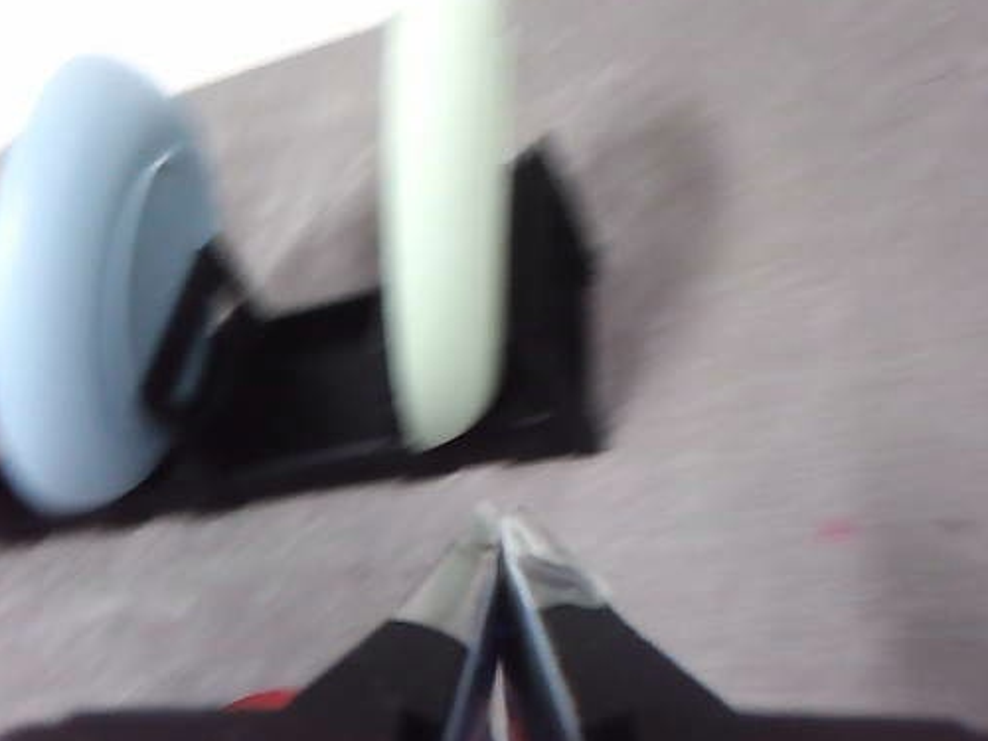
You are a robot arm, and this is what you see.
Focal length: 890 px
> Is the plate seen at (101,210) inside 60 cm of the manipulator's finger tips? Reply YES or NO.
YES
